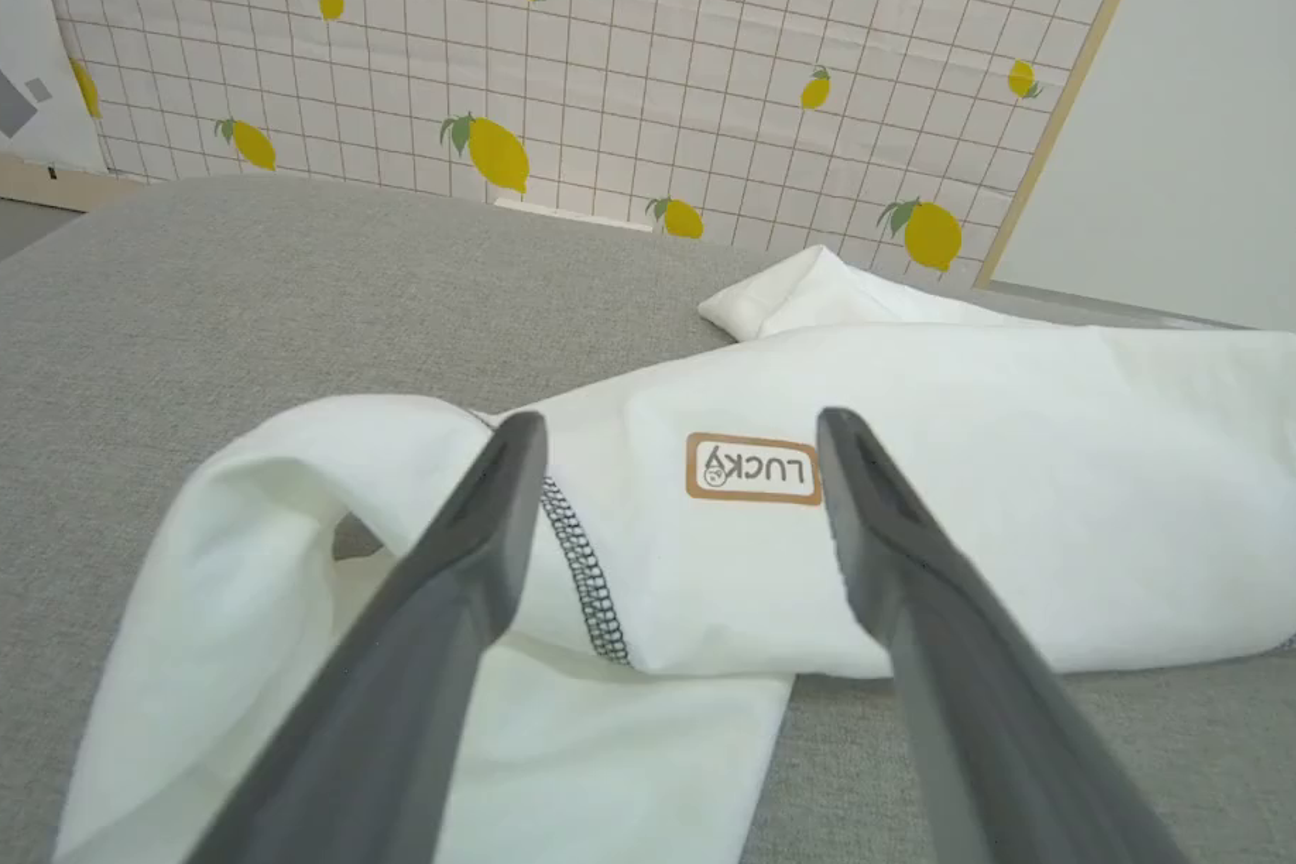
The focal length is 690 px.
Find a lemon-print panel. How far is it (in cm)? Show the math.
Pixel: (600, 43)
Edges: (100, 93), (1063, 93)
Apparent span = 1063 - 100 = 963 px
Real span: about 125.0 cm
Depth = focal length * real span / apparent span = 690 * 125.0 / 963 = 89.6 cm
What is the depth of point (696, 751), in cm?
17.5
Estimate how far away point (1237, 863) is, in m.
0.169
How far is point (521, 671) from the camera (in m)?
0.189
